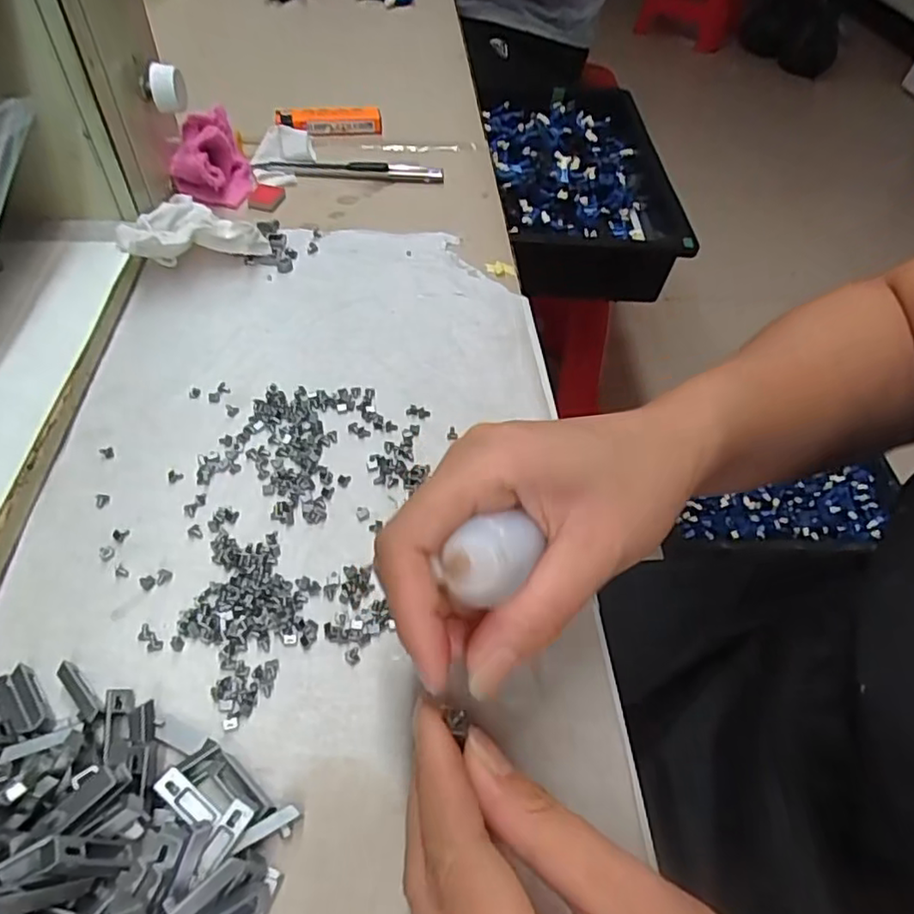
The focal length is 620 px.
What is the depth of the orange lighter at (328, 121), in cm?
47.6
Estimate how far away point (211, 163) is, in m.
0.383
